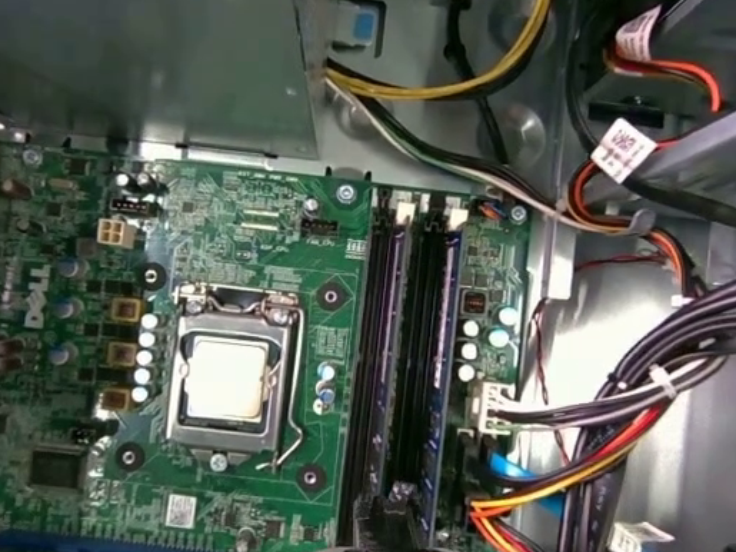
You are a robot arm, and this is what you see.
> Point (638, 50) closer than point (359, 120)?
yep
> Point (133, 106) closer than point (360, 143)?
yep
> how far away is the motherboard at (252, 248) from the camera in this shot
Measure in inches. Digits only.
9.3
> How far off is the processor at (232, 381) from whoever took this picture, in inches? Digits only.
8.9
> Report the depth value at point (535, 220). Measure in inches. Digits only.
9.9
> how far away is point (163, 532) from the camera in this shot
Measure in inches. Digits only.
8.9
